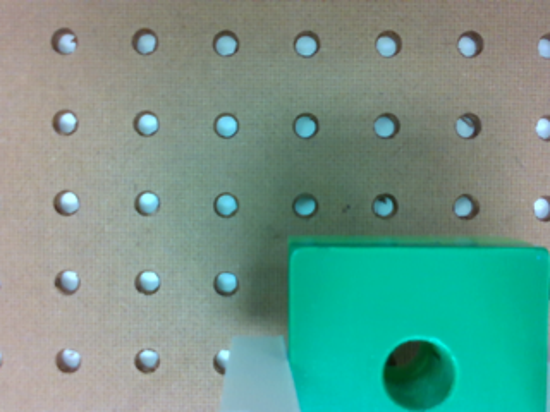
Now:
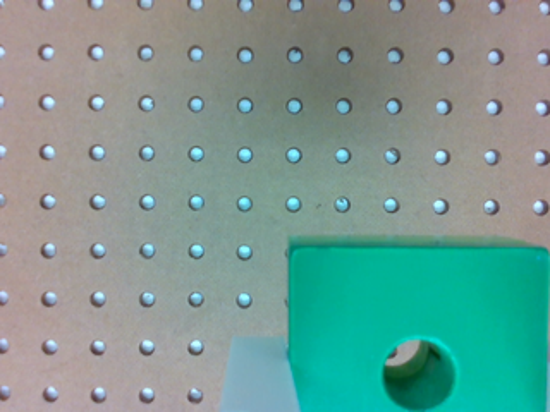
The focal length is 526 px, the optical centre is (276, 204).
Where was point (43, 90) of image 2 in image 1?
out of view
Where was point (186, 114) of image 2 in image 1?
[130, 58]
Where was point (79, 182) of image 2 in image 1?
out of view
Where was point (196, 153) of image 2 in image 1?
[148, 123]
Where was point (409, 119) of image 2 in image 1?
[496, 66]
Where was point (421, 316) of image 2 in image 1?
moved
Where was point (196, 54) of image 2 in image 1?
out of view
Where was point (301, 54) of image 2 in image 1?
out of view
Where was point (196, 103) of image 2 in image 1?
[147, 42]
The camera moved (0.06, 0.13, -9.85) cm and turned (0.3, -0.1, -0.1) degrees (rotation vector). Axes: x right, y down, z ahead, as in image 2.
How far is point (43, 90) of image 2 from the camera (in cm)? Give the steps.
Same point in image 1: out of view, so can't triangulate
Depth by eye ≈ 25.6 cm
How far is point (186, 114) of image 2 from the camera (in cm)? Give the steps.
Same point in image 1: (130, 58)
Lens distortion: small
Corrected for the turn = (130, 58) rotated by (-0.3, 0.1, 0.1) degrees = (131, 61)
Shift in x = 131 - 186 = -55 px
Pixels from centre = 131 - 276 = -145 px
Depth = (focal length · move right - pixels from centre · move ahead) / shift = (526 · 0.06 - (-145) · (-9.85)) / (-55) = (31.56 - 1428.25) / (-55) = -1396.69 / (-55) = 25.4 cm
